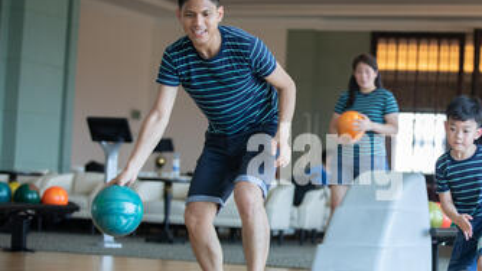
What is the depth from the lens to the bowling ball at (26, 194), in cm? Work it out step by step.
Edges: (12, 196), (40, 196)
True size across the view ≈ 21.9 cm
Size in the image = 40 − 12 = 28 px
Focal length ≈ 880 px
Depth = focal length × true size ÷ size in the image = 880 × 21.9 ÷ 28 = 688.3 cm
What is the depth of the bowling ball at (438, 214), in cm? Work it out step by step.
Edges: (437, 202), (437, 228)
True size across the view ≈ 17.7 cm
Size in the image = 228 − 202 = 26 px
Depth = focal length × true size ÷ size in the image = 880 × 17.7 ÷ 26 = 599.1 cm
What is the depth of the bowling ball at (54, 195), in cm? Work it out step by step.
Edges: (41, 197), (68, 197)
True size across the view ≈ 22.0 cm
Size in the image = 68 − 41 = 27 px
Depth = focal length × true size ÷ size in the image = 880 × 22.0 ÷ 27 = 717.0 cm
